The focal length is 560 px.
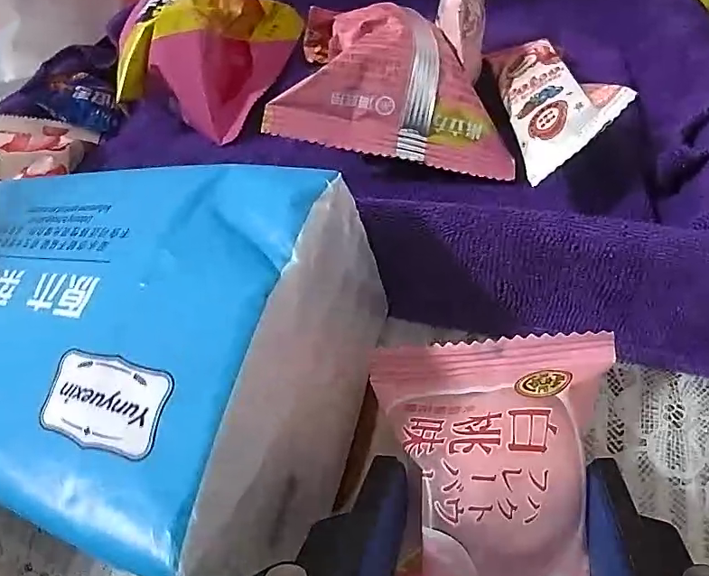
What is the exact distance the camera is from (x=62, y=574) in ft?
0.422

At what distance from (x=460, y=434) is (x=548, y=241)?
4.8cm

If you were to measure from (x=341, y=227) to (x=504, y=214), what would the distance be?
0.038 m

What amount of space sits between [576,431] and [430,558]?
0.039m

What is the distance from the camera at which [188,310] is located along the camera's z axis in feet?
0.309

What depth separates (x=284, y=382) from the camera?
0.097 m

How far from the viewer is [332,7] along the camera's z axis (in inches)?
11.53

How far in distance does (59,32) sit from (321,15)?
276 mm

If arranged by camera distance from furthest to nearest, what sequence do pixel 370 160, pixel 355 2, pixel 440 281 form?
pixel 355 2, pixel 370 160, pixel 440 281

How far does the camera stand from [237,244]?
0.103m

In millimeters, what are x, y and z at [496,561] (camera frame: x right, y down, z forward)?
(26, 53, 96)

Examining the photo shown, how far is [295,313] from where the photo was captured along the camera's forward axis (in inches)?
3.91

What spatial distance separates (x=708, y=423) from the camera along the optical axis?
114 mm

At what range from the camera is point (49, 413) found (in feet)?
0.291

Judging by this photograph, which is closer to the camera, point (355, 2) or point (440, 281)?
point (440, 281)

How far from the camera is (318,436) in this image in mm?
113

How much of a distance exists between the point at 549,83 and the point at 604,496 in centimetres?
12.9

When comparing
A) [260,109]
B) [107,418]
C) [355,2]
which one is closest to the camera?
[107,418]

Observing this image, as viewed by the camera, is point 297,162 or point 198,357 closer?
point 198,357

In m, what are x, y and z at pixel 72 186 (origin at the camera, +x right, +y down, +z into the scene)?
(-0.075, -0.027, 0.132)

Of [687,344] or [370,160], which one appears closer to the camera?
[687,344]

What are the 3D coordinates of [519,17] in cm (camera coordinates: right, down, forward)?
(7.6, -14.0, 25.3)

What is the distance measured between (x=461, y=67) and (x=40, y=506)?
175mm
